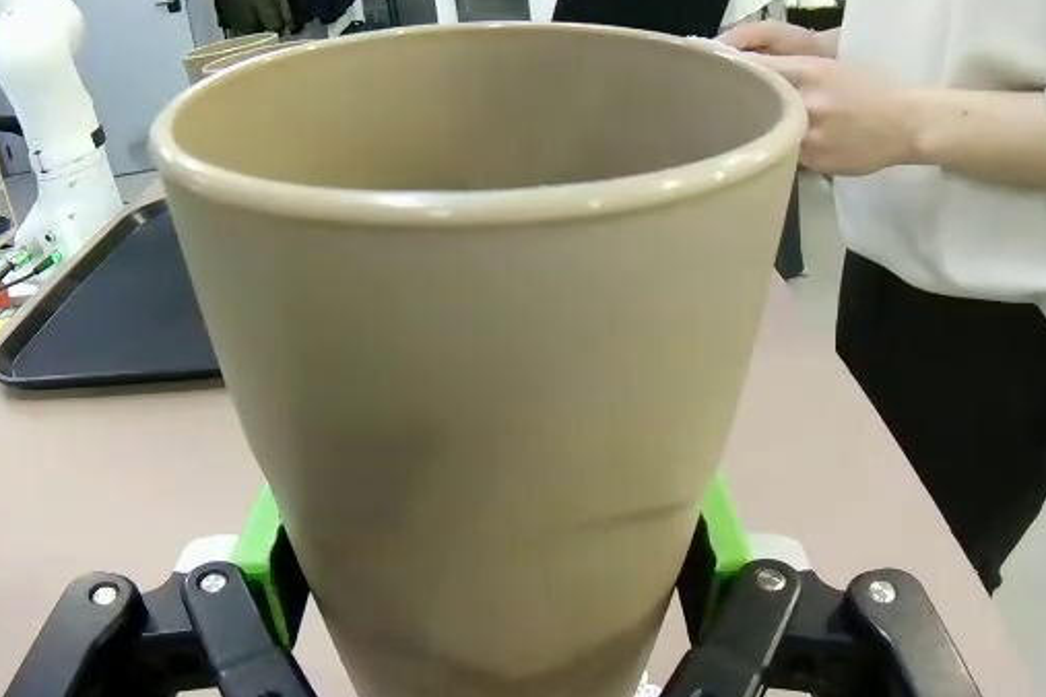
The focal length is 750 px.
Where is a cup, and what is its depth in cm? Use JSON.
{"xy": [479, 246], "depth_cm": 6.2}
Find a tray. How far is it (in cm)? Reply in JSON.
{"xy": [116, 320], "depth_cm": 53.6}
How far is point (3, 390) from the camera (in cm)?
46.0
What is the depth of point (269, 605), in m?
0.105
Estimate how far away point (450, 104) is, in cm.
12.6
